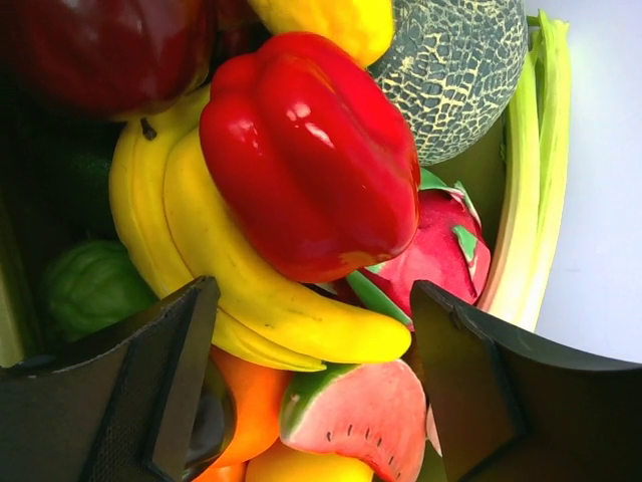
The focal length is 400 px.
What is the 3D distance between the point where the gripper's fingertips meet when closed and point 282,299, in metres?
0.015

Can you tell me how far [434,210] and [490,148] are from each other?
2.99 inches

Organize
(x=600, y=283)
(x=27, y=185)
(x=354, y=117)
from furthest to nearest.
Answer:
(x=600, y=283), (x=27, y=185), (x=354, y=117)

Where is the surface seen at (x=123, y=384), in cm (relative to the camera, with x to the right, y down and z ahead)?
(-4.1, 2.9, 8.0)

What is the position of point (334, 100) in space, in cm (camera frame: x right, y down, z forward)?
(0.4, -4.3, 11.9)

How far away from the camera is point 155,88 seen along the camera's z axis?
126mm

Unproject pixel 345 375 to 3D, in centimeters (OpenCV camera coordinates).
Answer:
(1.2, 6.5, 19.5)

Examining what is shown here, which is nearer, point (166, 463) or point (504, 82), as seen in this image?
point (166, 463)

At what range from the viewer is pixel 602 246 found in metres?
0.282

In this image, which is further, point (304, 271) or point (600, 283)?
point (600, 283)

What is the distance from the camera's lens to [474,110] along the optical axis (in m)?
0.186

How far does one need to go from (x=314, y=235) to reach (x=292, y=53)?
0.190 ft

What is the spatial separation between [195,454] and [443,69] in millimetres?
184

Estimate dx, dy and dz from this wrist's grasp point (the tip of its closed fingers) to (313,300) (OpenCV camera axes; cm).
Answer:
(0.0, 0.6, 1.7)

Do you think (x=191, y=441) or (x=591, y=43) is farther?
(x=591, y=43)

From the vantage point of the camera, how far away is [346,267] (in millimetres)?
149

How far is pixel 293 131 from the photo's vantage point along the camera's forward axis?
4.48 inches

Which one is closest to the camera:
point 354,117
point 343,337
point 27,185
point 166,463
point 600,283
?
point 166,463

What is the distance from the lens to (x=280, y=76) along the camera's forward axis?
114mm

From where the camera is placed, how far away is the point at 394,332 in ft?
0.624

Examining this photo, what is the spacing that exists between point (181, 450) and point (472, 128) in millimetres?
184

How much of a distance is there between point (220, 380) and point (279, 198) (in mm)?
81

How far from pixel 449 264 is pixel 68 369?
0.587 ft

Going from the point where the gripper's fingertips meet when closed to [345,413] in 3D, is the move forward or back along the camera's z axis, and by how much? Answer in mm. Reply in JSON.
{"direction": "forward", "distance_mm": 49}

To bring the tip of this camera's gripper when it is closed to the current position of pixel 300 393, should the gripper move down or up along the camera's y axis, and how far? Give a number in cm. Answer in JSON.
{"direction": "down", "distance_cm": 5.2}

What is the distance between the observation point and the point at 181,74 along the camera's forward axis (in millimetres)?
128

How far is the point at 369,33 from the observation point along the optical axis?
0.465ft
